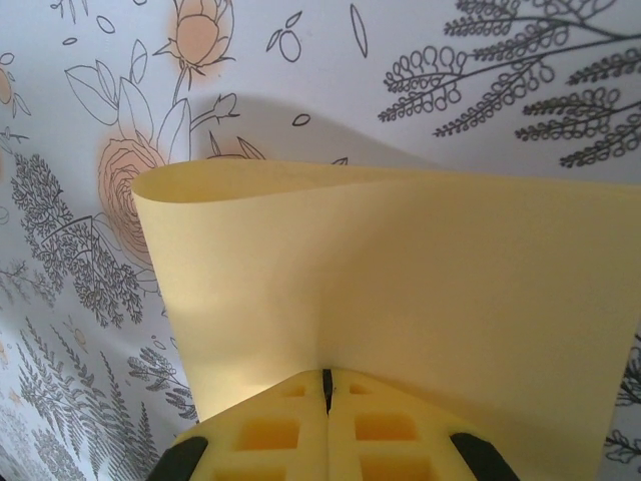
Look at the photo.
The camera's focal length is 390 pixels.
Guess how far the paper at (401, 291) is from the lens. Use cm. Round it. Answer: 8 cm or so.
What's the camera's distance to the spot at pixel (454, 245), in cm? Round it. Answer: Its depth is about 7 cm.
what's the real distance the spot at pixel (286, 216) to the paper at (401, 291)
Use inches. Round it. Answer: approx 1 in
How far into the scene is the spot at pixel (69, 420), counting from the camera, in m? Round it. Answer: The spot at pixel (69, 420) sits about 0.22 m away.
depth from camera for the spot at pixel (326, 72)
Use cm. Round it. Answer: The spot at pixel (326, 72) sits about 7 cm away.
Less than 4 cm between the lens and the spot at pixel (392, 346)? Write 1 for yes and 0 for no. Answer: 0
